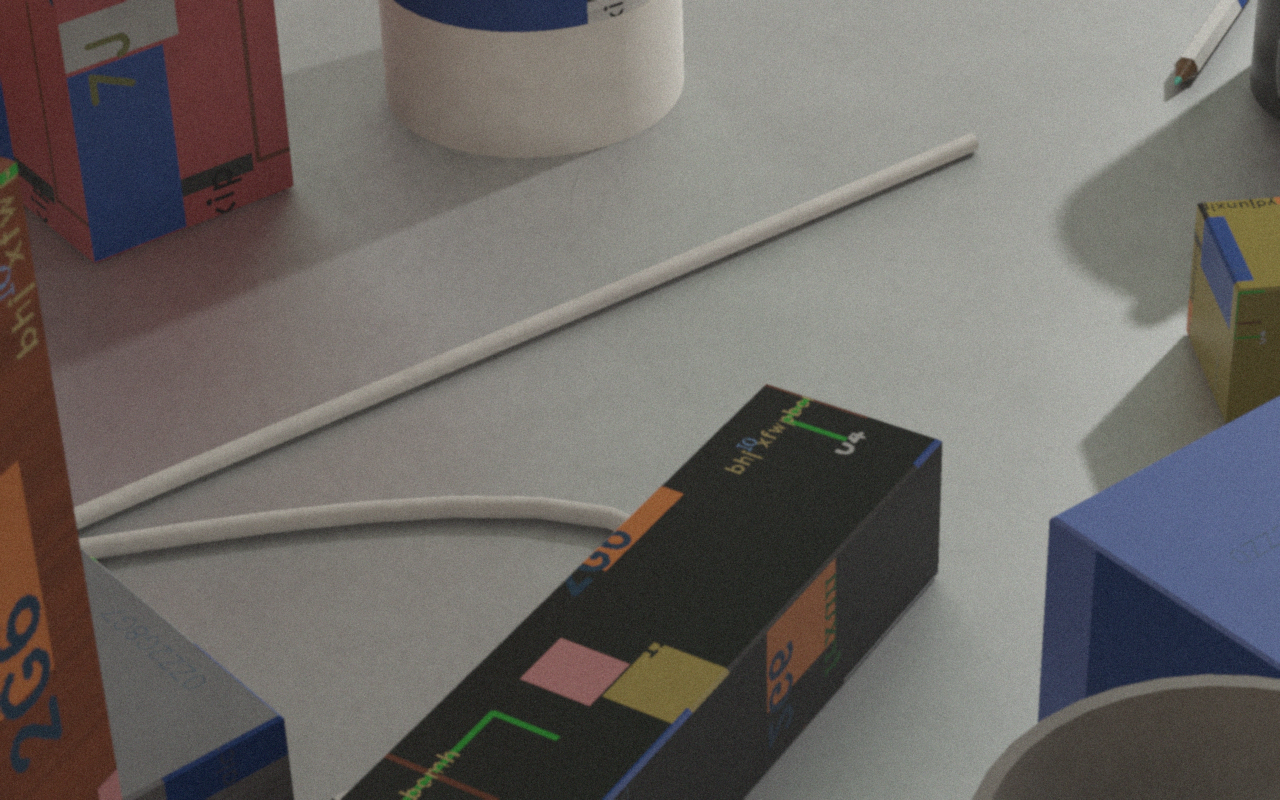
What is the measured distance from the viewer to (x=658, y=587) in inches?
25.69

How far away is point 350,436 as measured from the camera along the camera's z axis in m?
0.769

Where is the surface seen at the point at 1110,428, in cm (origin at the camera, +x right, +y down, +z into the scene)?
(11.6, 0.7, 76.2)

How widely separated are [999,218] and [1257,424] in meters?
0.213

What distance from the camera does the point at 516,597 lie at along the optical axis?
0.714 metres

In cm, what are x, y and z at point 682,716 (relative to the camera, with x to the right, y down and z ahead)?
(0.8, 6.3, 61.8)

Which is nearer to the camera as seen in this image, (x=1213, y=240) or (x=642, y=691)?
(x=642, y=691)

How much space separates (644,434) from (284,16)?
0.252 metres

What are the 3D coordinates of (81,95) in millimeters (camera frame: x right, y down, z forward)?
(-146, -80, 811)

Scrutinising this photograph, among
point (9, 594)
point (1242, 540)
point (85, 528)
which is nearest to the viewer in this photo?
point (9, 594)

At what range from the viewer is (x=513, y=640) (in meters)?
0.639

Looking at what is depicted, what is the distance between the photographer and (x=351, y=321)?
2.664 feet

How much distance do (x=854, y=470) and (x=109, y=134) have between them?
0.248 m

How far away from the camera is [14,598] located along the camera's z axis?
1.287 feet

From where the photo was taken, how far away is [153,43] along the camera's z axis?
2.682 ft

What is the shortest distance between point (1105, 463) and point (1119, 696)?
0.753ft

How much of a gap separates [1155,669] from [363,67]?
1.304 ft

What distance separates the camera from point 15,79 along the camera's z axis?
834 millimetres

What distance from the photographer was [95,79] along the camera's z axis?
2.661ft

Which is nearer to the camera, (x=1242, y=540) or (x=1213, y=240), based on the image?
(x=1242, y=540)

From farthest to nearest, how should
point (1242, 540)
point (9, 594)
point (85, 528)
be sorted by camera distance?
1. point (85, 528)
2. point (1242, 540)
3. point (9, 594)

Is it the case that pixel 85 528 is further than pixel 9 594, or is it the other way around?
pixel 85 528

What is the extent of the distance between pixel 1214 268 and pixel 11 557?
1.427 feet
